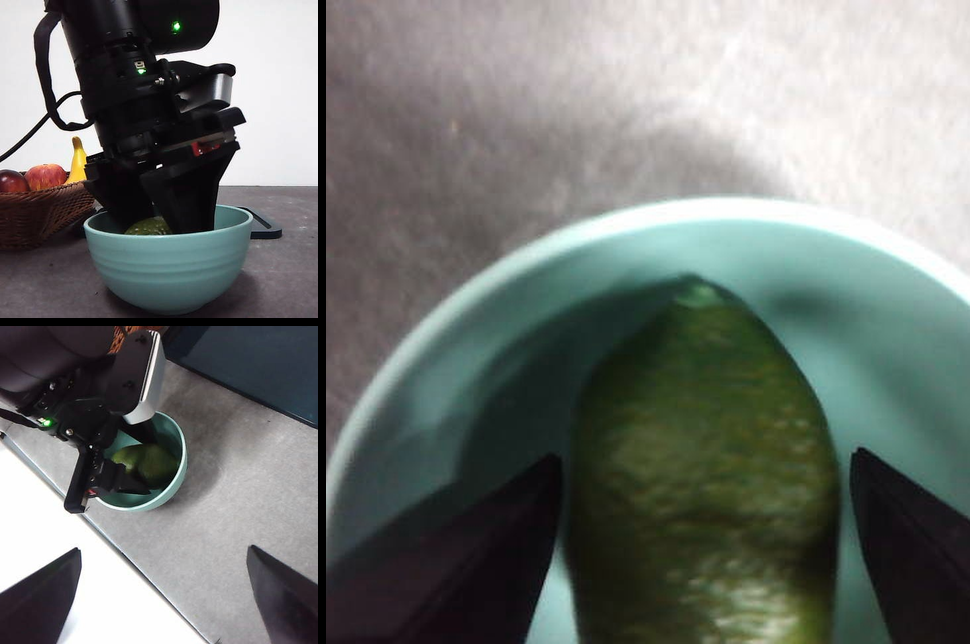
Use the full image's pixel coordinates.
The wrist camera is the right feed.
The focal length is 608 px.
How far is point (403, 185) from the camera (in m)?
0.135
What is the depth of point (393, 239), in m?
0.136
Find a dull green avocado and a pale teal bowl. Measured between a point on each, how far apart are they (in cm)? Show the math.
Dull green avocado: at (699, 470), depth ≈ 9.5 cm
Pale teal bowl: at (940, 377), depth ≈ 11.5 cm
Offset across the image ≈ 4.7 cm
Depth offset = 11.5 − 9.5 = 2.0 cm
Distance = √(offset across the image² + depth offset²) = √(4.7² + 2.0²) = 5.1 cm
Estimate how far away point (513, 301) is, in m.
0.096
